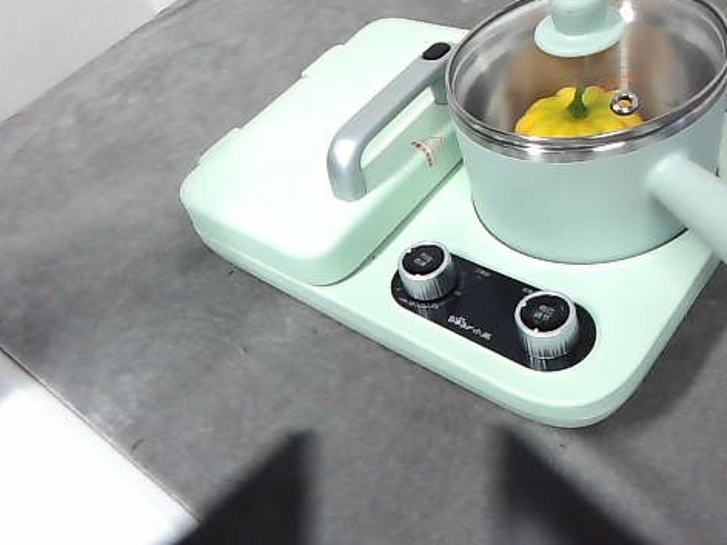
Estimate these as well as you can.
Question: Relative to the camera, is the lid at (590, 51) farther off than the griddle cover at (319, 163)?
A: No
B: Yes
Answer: A

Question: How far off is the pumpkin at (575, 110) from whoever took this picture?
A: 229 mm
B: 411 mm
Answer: B

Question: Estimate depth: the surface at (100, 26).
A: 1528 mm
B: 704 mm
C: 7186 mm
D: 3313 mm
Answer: A

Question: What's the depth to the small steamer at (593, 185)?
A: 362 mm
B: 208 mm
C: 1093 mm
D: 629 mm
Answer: A

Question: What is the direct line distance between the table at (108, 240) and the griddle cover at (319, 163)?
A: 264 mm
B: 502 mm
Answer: A

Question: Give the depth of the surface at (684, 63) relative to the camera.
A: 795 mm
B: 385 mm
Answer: B

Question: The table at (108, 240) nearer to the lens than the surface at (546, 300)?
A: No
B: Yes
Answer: A

